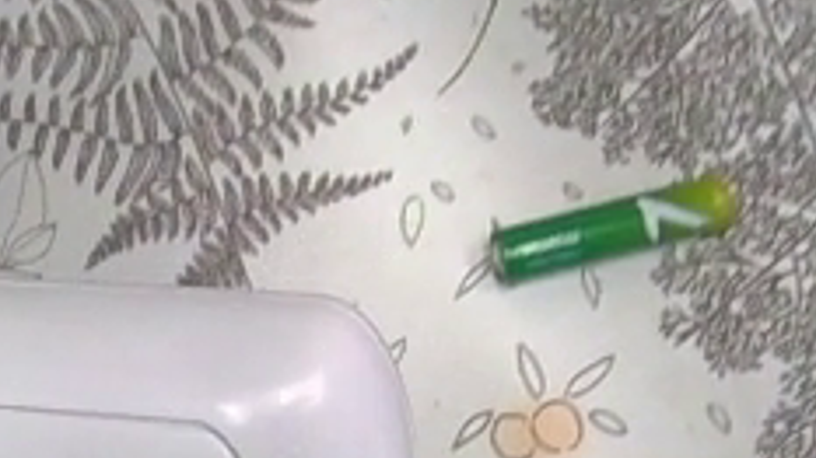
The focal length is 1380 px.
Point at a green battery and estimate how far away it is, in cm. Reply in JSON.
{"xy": [695, 208], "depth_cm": 24.6}
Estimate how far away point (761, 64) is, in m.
0.263
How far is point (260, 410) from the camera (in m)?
0.145
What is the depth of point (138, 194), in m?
0.272
